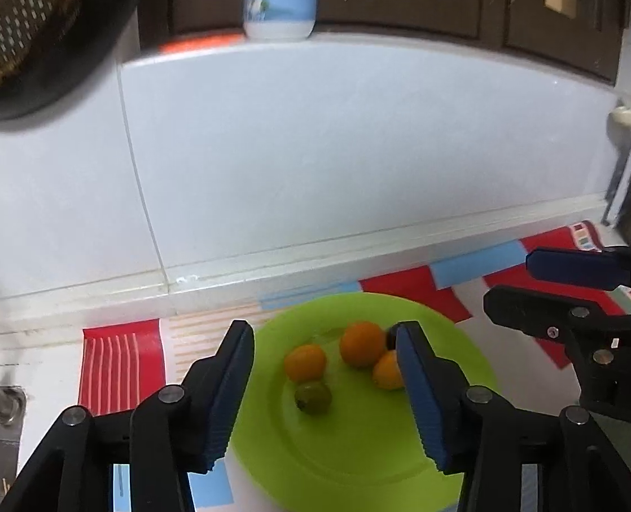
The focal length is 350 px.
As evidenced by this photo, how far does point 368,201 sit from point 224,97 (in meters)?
0.166

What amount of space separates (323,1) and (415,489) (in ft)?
1.332

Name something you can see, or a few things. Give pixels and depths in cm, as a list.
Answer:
- greenish fruit (313, 397): 24.4 cm

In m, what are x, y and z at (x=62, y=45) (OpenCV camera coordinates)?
(-0.159, -0.127, 0.141)

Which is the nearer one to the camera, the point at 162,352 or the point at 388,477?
the point at 388,477

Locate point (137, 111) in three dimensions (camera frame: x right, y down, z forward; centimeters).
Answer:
(-13.1, -10.4, 21.5)

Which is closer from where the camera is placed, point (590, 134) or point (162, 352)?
point (162, 352)

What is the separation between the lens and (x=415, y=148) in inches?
12.05

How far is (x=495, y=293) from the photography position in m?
0.135

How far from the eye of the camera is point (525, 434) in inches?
2.51

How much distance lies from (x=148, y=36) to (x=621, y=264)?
0.370 metres

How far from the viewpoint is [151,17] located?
222 millimetres

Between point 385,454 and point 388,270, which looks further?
point 388,270

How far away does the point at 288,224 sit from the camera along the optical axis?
31.7 centimetres

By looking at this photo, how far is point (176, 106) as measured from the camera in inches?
8.78

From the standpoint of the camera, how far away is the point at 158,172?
24.9 centimetres

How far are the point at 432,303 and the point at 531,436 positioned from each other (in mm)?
295

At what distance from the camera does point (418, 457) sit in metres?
0.217
